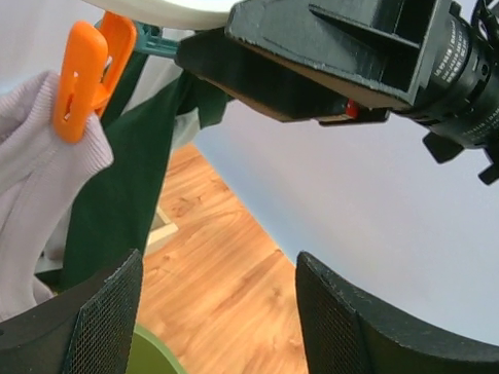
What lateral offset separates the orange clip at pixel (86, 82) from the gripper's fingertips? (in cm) 5.0 cm to the left, approximately.
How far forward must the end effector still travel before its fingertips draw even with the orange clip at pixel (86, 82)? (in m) The orange clip at pixel (86, 82): 0.053 m.
